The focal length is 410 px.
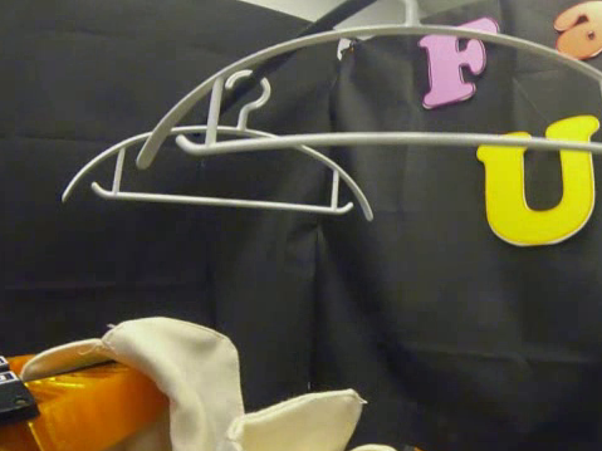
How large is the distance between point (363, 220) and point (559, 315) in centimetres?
58.0

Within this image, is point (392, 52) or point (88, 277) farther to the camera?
point (392, 52)

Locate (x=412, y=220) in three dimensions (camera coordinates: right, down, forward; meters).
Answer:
(0.269, -0.017, 0.947)

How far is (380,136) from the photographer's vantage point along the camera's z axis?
249 millimetres

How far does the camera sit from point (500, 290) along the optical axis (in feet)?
2.37

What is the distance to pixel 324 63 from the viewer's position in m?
1.34

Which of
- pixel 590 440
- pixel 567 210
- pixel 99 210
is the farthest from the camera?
pixel 99 210

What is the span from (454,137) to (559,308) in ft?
1.90

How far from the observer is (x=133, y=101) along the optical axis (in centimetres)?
95.9

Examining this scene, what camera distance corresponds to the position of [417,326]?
847mm

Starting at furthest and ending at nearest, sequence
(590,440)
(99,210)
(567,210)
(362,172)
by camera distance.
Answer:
1. (362,172)
2. (99,210)
3. (567,210)
4. (590,440)

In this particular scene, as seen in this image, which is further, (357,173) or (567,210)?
(357,173)

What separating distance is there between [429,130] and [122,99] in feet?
2.71

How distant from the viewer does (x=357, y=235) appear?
106.9 cm

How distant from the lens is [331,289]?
108.5cm

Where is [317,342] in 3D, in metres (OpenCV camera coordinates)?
(0.037, 0.363, 1.064)

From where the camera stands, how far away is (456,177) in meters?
0.89

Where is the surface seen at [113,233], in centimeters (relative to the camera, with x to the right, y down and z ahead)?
(-42.5, 0.4, 83.8)

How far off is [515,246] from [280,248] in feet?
1.97

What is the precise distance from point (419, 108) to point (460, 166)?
0.954ft

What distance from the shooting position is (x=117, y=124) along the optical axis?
0.92m

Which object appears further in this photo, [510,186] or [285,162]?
[285,162]

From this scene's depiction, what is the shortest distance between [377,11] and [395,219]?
73.04 inches
